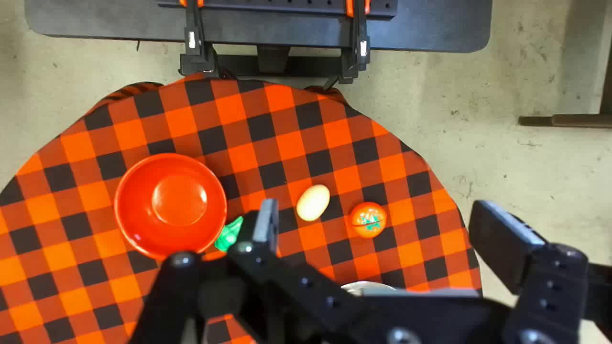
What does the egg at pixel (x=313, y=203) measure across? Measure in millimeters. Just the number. 46
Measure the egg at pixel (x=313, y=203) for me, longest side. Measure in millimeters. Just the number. 67
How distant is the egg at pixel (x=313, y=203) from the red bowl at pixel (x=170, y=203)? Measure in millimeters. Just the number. 234
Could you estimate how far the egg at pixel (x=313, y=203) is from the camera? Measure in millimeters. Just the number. 566
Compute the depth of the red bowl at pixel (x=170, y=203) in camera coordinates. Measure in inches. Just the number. 22.7
